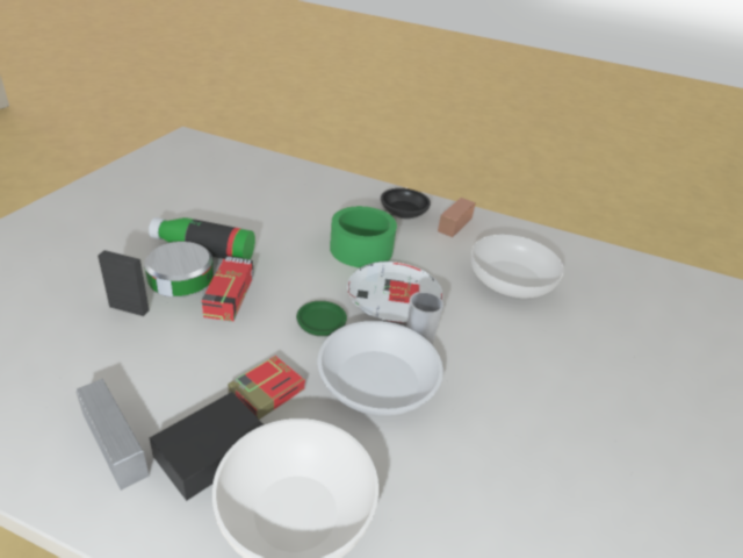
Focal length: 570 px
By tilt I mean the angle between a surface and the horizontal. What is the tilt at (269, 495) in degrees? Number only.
1
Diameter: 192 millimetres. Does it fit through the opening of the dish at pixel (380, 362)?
No
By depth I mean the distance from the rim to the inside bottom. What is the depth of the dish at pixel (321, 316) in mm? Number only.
8
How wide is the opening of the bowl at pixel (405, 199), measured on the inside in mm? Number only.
77
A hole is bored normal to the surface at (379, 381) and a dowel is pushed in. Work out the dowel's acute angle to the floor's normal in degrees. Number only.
0
